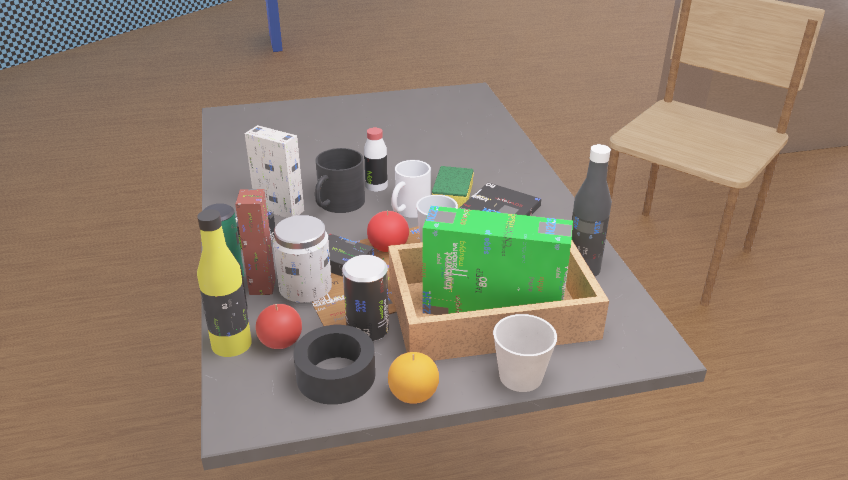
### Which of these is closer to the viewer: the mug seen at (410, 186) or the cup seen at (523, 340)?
For the mug seen at (410, 186) versus the cup seen at (523, 340), closer to the camera is the cup.

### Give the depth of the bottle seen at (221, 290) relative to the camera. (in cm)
The camera is separated from the bottle seen at (221, 290) by 108 cm.

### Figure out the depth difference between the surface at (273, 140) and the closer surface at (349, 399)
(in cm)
The camera's distance to the surface at (273, 140) is greater than its distance to the surface at (349, 399) by 31 cm.

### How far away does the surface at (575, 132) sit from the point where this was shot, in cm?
The scene depth at the surface at (575, 132) is 348 cm.

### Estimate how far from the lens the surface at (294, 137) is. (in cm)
In this image, the depth of the surface at (294, 137) is roughly 140 cm.

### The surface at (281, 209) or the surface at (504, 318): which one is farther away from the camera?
Looking at the surface at (281, 209) and the surface at (504, 318), the one further back is the surface at (281, 209).

